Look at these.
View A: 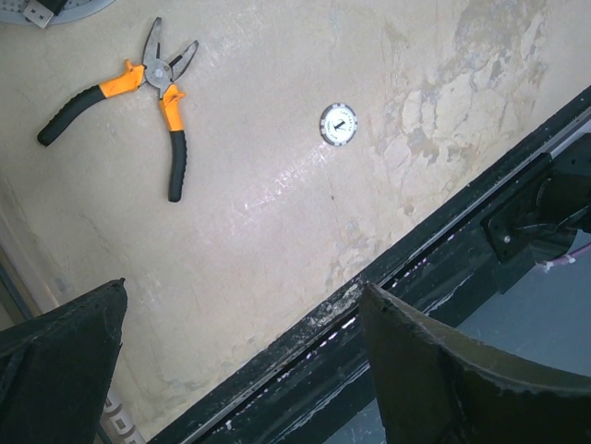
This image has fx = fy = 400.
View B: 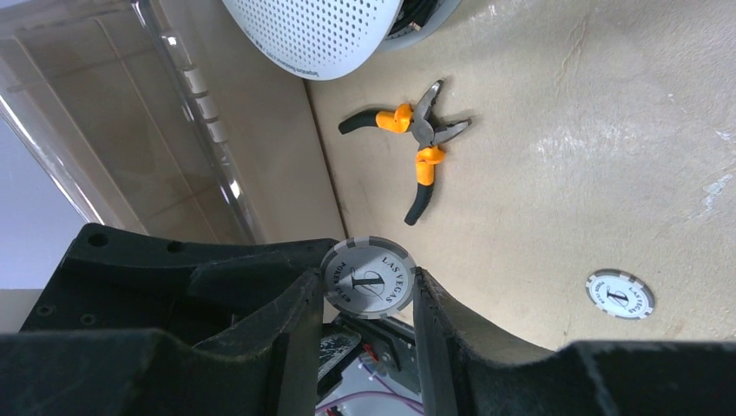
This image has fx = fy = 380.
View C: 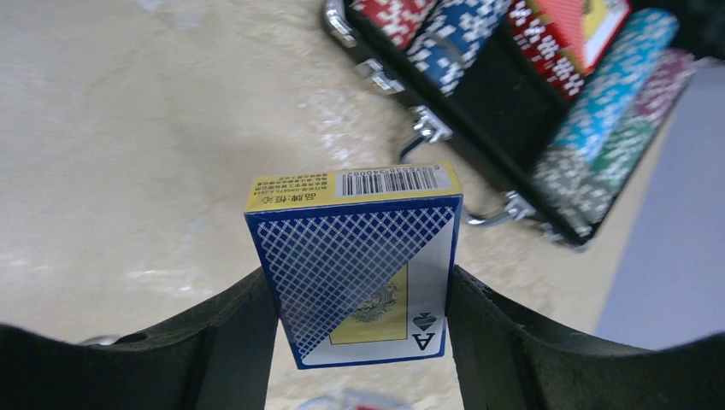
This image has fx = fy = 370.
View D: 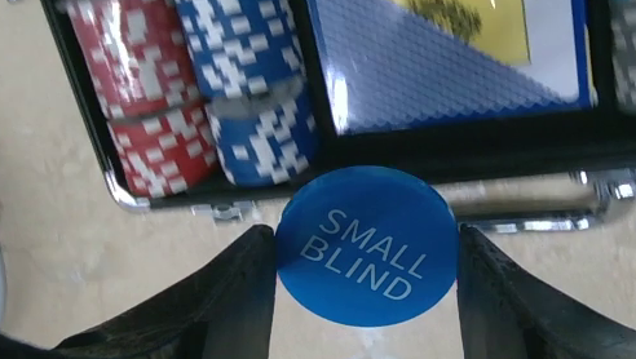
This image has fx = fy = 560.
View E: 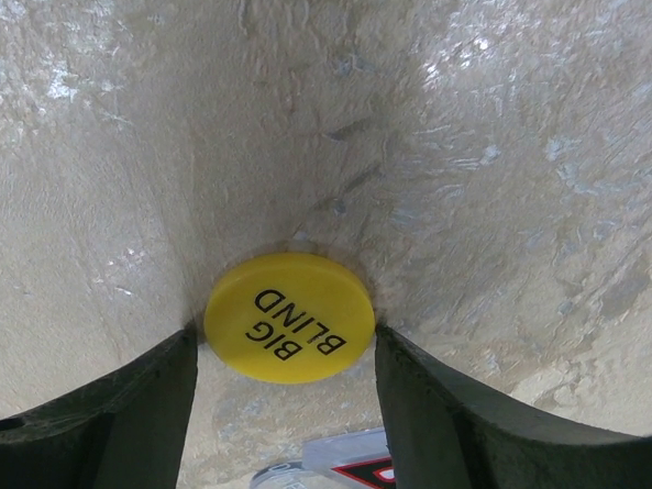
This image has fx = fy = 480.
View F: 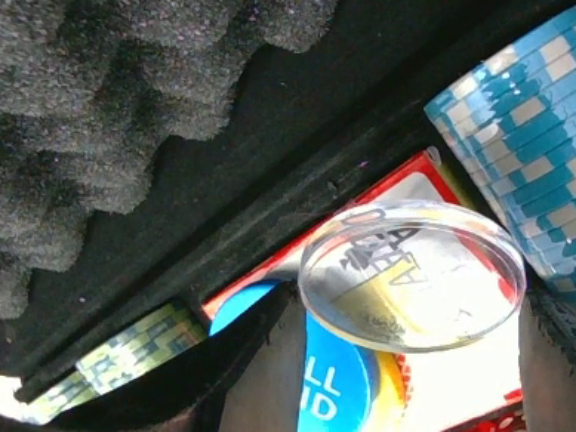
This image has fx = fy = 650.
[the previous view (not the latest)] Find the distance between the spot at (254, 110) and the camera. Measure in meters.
0.106 m
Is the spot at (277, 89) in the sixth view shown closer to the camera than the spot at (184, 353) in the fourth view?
no
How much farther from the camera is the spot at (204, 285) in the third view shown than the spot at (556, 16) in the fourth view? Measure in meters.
0.072 m
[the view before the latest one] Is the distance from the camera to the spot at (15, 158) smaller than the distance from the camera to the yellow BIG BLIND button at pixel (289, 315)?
yes
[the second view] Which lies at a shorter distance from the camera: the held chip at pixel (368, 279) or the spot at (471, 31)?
the held chip at pixel (368, 279)
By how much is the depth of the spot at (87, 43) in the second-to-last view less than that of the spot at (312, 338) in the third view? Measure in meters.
0.047 m
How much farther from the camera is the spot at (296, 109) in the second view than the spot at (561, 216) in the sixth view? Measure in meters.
0.248 m
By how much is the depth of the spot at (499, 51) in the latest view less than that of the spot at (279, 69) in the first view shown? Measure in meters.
0.241 m
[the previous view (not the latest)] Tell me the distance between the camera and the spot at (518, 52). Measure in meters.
0.103 m
